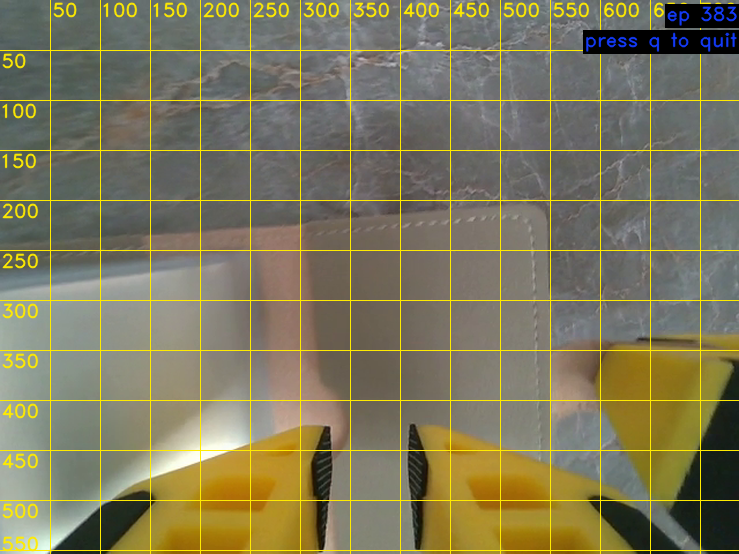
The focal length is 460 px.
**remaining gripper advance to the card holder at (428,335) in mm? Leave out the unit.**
43

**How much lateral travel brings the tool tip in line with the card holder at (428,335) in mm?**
right: 17

